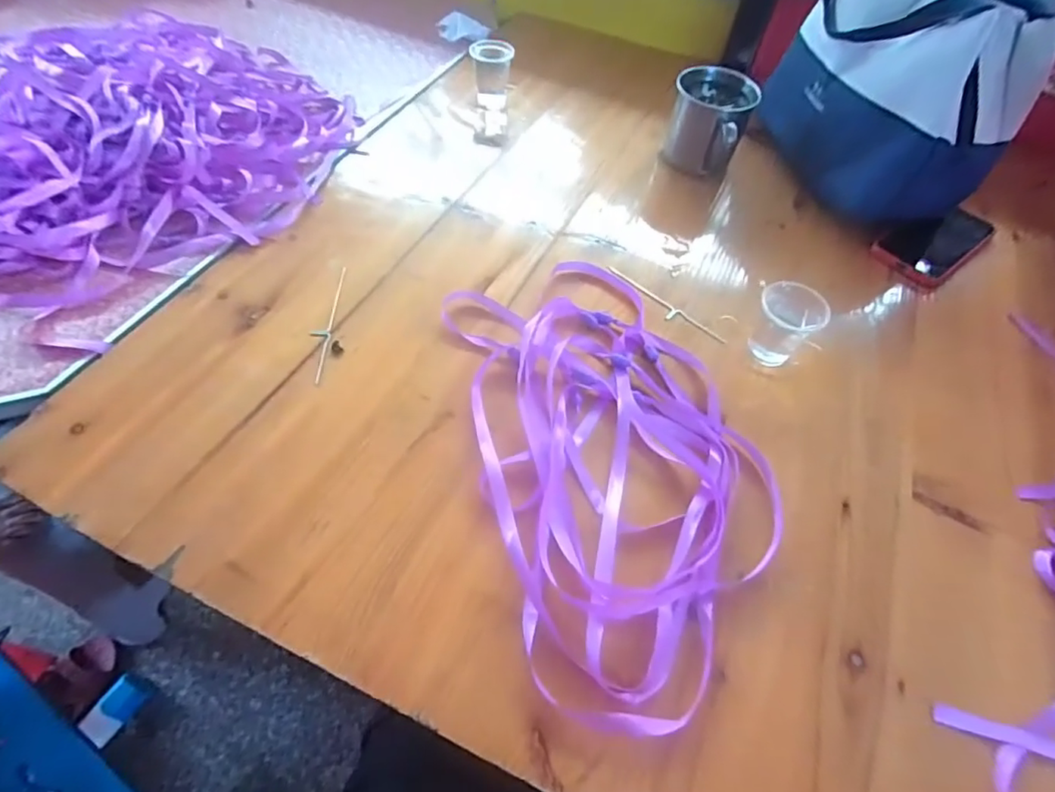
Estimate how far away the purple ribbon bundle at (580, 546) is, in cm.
38.2
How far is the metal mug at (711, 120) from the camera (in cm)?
57.1
